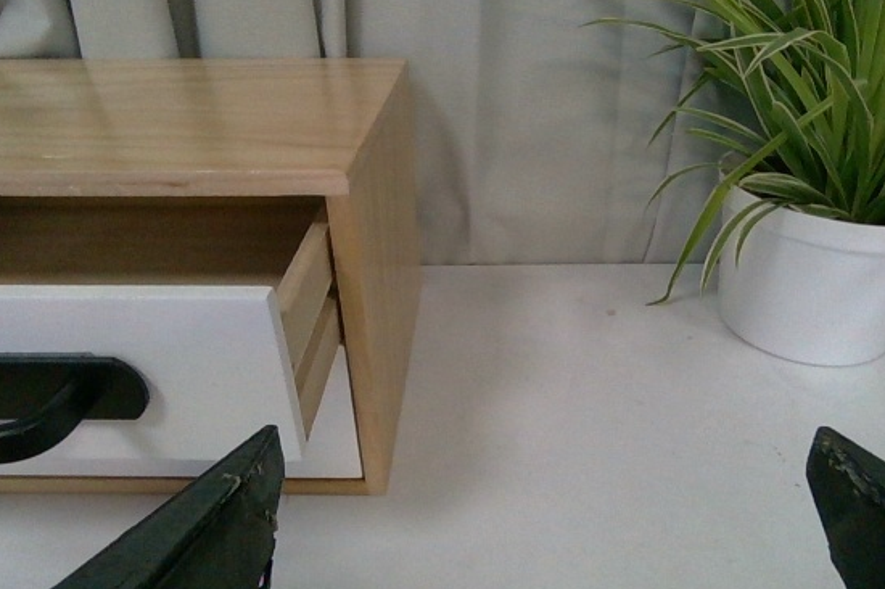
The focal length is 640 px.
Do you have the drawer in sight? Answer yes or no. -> yes
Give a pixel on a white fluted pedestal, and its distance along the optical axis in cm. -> There isn't a white fluted pedestal in this view.
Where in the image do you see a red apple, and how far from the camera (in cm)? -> I don't see the red apple anywhere in the frame.
